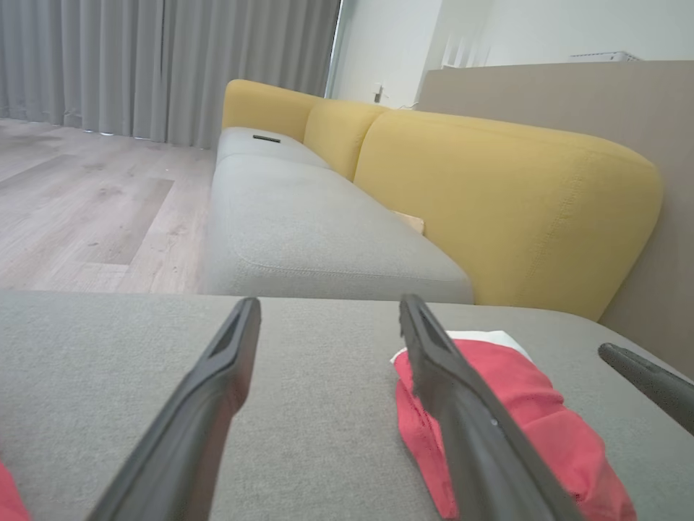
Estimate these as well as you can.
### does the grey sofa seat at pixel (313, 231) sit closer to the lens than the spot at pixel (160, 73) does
yep

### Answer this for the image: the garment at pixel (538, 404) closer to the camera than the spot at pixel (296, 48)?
yep

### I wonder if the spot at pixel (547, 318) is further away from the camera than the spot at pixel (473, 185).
nope

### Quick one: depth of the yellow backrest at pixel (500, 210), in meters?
Along the camera's viewing axis, the yellow backrest at pixel (500, 210) is 0.827 m out.

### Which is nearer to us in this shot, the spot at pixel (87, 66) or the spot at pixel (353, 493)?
In the comparison between the spot at pixel (87, 66) and the spot at pixel (353, 493), the closer to the camera is the spot at pixel (353, 493).

